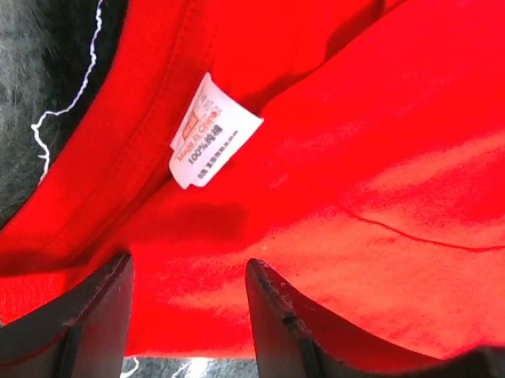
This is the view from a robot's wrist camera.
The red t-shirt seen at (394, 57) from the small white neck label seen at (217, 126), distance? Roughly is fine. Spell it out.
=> Six centimetres
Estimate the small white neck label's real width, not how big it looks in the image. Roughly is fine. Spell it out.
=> Two centimetres
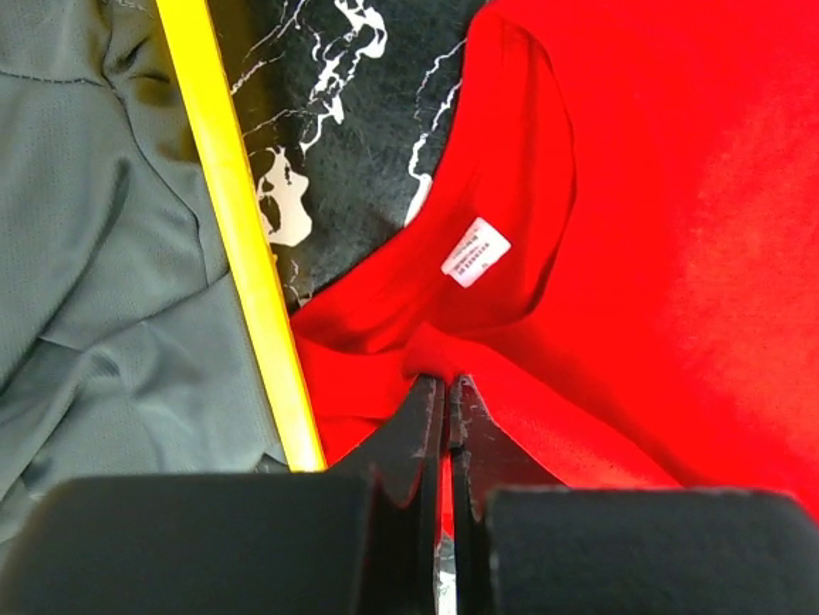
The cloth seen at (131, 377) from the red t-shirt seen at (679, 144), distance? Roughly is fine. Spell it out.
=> Twenty-five centimetres
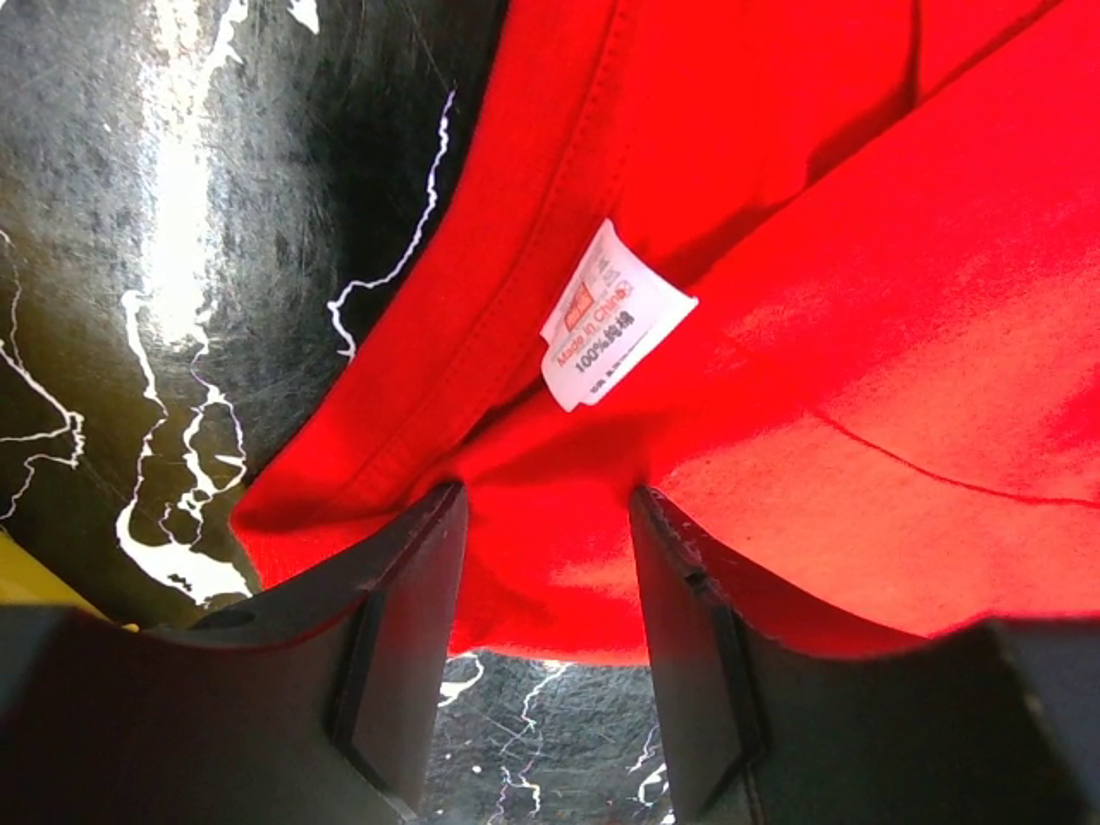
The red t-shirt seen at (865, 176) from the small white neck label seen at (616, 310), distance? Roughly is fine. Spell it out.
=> Five centimetres
